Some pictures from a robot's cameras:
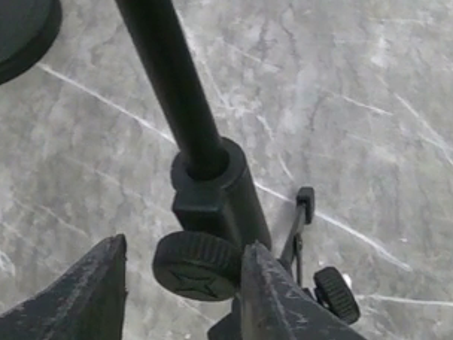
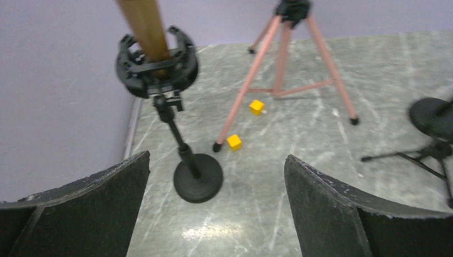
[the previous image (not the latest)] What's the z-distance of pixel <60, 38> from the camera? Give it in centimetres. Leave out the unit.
41.4
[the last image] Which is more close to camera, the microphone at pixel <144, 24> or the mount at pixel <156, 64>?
microphone
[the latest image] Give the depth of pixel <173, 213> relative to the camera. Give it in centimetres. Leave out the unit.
47.8
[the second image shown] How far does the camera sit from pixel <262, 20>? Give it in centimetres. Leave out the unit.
67.9
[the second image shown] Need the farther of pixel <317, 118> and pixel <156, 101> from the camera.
pixel <317, 118>
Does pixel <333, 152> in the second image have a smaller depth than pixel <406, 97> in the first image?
No
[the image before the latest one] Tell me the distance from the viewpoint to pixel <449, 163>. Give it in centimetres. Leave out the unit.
35.2
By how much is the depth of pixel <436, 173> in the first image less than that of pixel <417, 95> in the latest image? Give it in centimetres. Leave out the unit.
23.5
